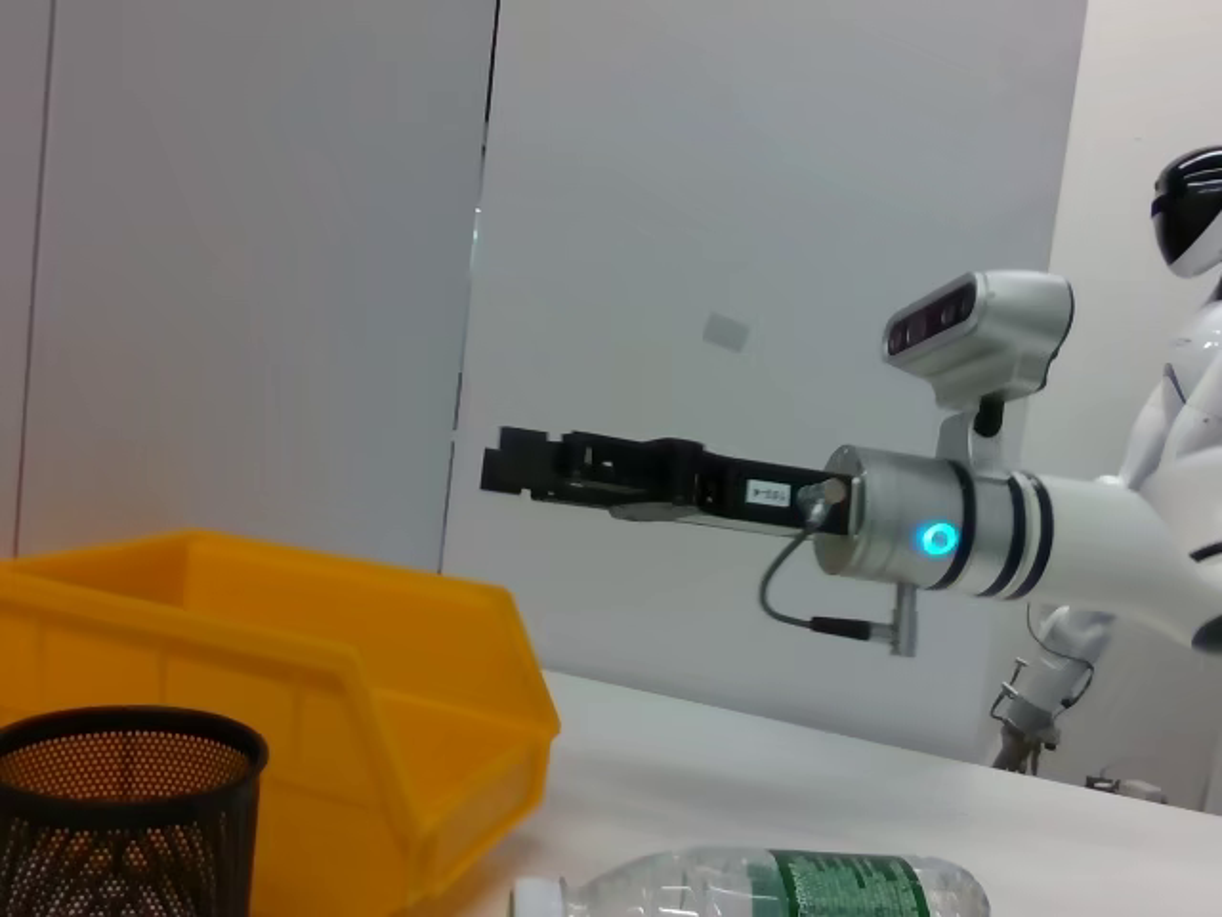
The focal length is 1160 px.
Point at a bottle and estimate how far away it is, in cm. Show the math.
Pixel: (707, 879)
Edges: (518, 882), (978, 882)
Size in pixels = 978 − 518 = 460 px
Physical size ≈ 17.4 cm
Depth = focal length × physical size / size in pixels = 1160 × 17.4 / 460 = 43.9 cm
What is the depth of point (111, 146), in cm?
52.1
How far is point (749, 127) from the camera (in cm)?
80.3
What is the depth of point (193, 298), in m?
0.588
